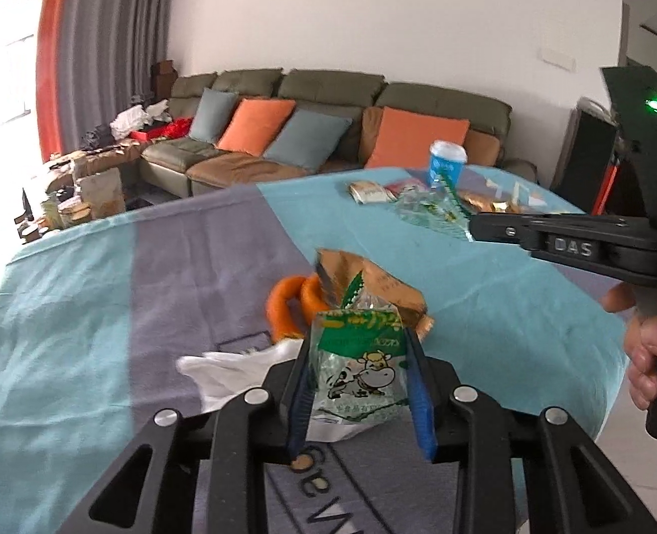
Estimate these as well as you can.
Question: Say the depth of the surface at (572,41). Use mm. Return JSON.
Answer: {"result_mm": 876}

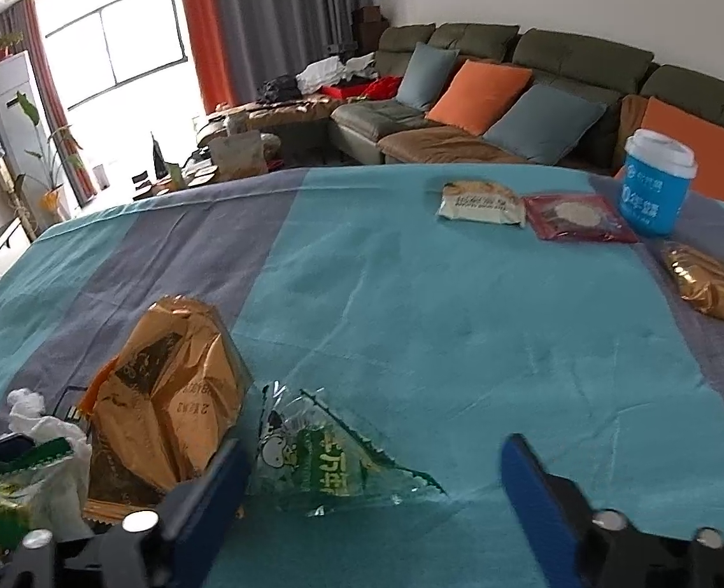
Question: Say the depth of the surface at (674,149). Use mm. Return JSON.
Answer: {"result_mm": 205}

